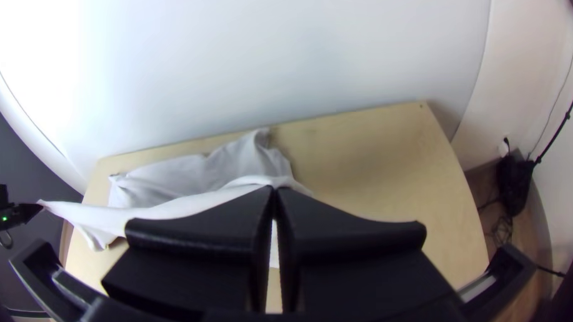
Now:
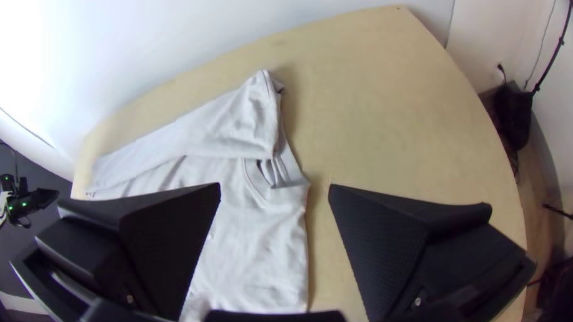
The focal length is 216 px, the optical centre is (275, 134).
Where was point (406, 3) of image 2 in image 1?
[429, 97]
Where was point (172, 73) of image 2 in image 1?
[201, 131]
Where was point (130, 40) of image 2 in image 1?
[165, 92]
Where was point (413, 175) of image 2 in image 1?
hidden
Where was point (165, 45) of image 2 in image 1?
[199, 106]
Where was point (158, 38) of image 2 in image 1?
[194, 98]
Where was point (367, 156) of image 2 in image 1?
hidden
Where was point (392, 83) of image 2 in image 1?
[403, 190]
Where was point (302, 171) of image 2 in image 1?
hidden
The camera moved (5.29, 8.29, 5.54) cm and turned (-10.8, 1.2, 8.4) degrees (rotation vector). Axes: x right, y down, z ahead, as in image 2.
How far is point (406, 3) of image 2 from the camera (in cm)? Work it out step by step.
Same point in image 1: (429, 97)
Lens distortion: too large to triangulate
Estimated depth ≈ 41.9 cm
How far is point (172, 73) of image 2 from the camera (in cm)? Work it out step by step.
Same point in image 1: (201, 131)
Lens distortion: too large to triangulate
Estimated depth ≈ 53.6 cm
